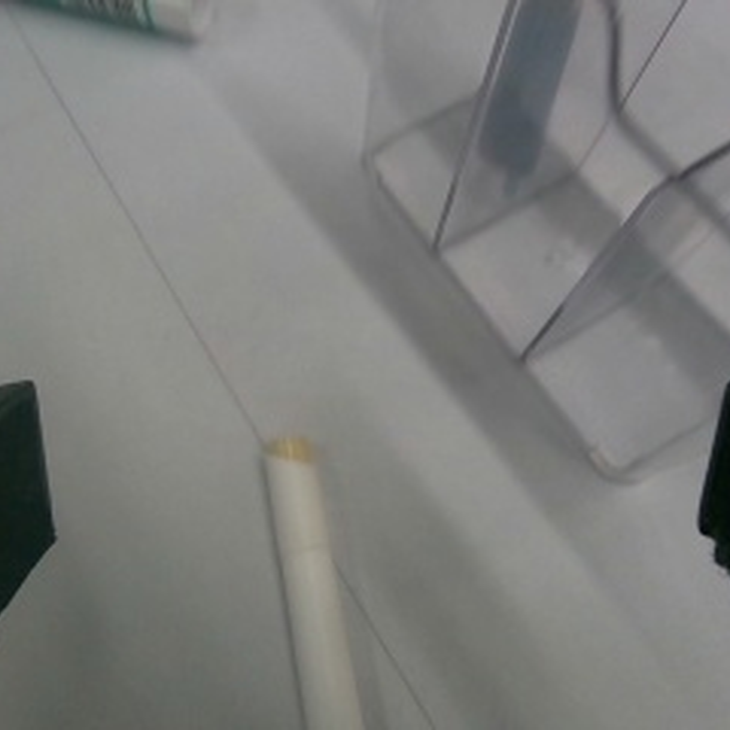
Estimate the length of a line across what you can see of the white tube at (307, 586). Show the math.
Real size ≈ 1.2 cm
Edge pixels: (287, 590), (334, 581)
Size in pixels = √((334 - 287)² + (590 - 581)²) = 48 px
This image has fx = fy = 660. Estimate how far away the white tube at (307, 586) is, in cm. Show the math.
Depth = focal length × real size / size in pixels = 660 × 1.2 / 48 = 16.5 cm
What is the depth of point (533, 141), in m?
0.19
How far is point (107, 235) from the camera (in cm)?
20.2
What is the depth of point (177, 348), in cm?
18.8
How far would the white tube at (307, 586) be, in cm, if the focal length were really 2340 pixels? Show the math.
Depth = focal length × real size / size in pixels = 2340 × 1.2 / 48 = 58.5 cm
